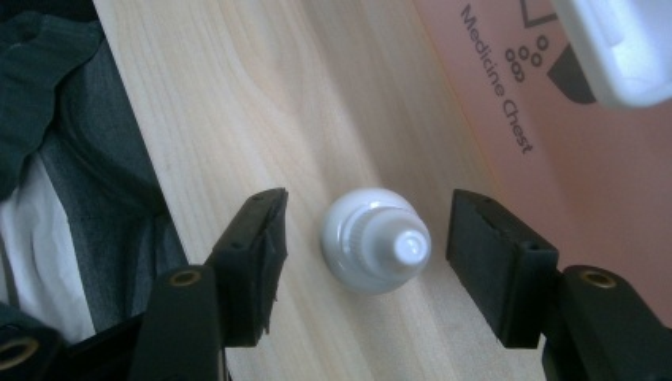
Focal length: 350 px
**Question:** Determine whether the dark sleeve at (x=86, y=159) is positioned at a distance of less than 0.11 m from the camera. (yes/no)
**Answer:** no

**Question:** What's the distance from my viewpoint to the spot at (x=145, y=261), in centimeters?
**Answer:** 23.7 cm

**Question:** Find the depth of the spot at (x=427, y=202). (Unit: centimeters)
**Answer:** 14.9 cm

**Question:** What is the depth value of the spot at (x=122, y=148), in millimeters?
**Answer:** 244 mm

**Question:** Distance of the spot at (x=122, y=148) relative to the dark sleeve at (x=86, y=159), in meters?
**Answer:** 0.024 m

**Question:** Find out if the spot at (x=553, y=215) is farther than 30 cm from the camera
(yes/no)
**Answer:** no

